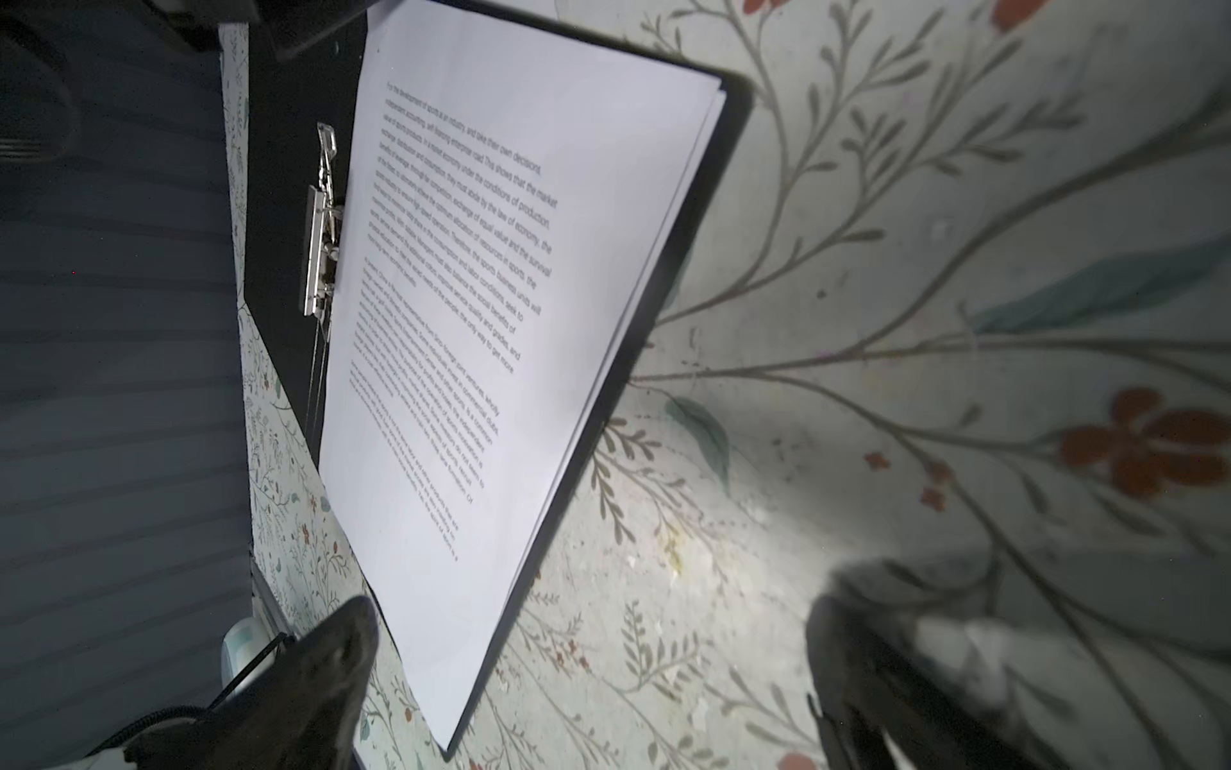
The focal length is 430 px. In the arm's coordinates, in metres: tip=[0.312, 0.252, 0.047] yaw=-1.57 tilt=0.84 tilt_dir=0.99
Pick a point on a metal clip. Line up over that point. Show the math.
Metal clip: pixel (323, 221)
Spot straight below the gripper: (679, 561)
Gap right in the image ≈ -0.248 m
Gap up in the image ≈ 0.135 m
Image right, in the arm's axes = (cos(yaw), sin(yaw)) = (cos(-1.57), sin(-1.57)) = (0.001, -1.000)
Image up, in the arm's axes = (-sin(yaw), cos(yaw)) = (1.000, 0.001)
Move = gap right · image right + gap up · image up = -0.248 · (0.001, -1.000) + 0.135 · (1.000, 0.001) = (0.135, 0.248) m
New position = tip + move = (0.312, 0.252) + (0.135, 0.248) = (0.447, 0.500) m
Length of the move = √(0.135² + 0.248²) = 0.282 m
Lined up already (within 0.02 m)? 0.282 ≥ 0.02, so no
